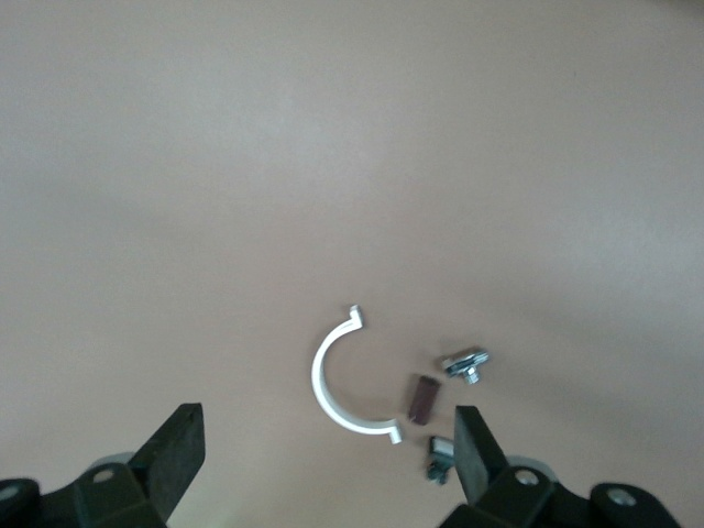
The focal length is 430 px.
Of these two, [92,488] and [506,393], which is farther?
[506,393]

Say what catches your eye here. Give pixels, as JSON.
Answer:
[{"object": "white half-ring", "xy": [316, 381]}]

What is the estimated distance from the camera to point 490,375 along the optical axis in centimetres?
57.6

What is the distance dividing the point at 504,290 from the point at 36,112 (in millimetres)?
695

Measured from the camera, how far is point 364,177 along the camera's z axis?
1.833 feet

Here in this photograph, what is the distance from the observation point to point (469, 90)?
527 millimetres

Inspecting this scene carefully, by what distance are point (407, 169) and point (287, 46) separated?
0.727 feet

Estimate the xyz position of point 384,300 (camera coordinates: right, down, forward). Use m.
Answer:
(0.039, 0.043, 0.580)

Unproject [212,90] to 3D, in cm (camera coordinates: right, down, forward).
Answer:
(-19.1, -23.8, 56.6)

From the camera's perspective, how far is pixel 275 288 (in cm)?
59.6

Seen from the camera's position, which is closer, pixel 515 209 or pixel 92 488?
pixel 92 488

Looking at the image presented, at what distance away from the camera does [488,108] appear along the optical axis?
1.730 ft

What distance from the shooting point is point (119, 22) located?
0.568 meters

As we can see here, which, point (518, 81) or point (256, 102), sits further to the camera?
point (256, 102)

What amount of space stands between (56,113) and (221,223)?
28.3cm

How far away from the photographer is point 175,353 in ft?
2.062

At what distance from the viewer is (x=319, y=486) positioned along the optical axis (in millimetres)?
632

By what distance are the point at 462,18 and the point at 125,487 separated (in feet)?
1.897
